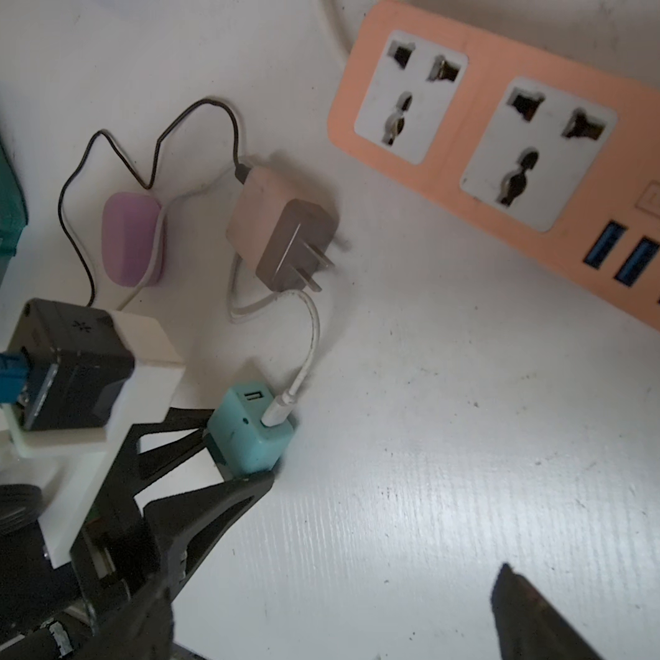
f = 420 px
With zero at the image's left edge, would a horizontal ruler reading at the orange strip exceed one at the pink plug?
Yes.
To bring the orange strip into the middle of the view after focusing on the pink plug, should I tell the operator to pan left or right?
Right.
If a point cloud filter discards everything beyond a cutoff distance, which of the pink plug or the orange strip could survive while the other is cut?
The orange strip.
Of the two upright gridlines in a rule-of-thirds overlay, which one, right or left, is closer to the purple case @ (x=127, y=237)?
Left.
